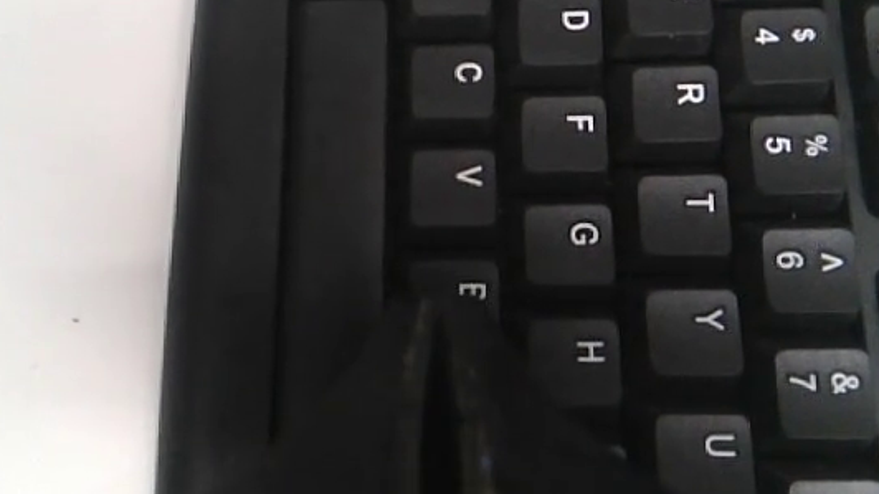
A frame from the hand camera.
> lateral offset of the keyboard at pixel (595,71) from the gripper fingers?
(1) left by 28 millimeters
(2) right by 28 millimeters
(2)
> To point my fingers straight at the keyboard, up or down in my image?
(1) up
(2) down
(1)
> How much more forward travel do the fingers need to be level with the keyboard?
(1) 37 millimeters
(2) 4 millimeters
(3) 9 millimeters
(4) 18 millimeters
(1)
